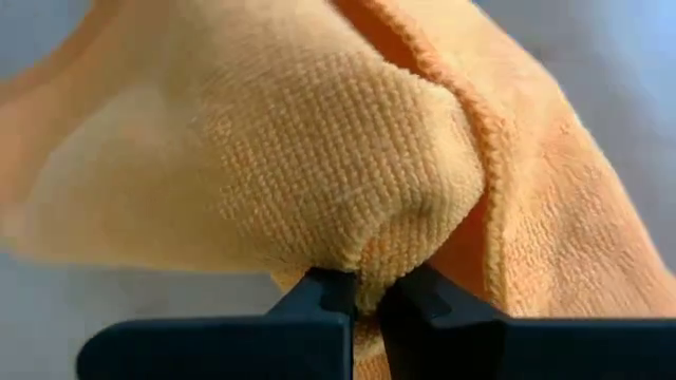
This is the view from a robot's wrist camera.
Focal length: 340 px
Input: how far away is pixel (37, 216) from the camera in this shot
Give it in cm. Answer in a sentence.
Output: From where the picture was taken, pixel (37, 216) is about 11.4 cm away.
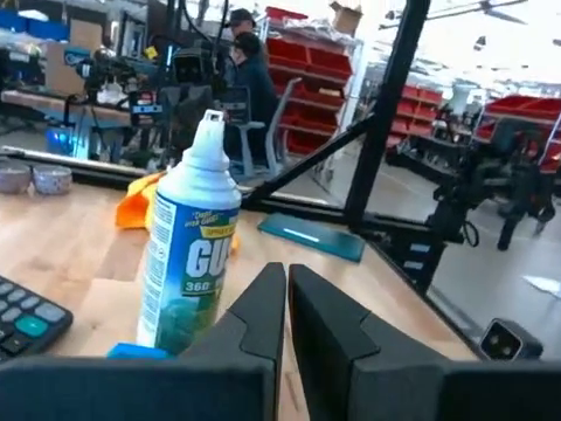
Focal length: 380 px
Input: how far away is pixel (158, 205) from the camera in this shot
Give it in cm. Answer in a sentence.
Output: From where the picture was taken, pixel (158, 205) is about 27.5 cm away.
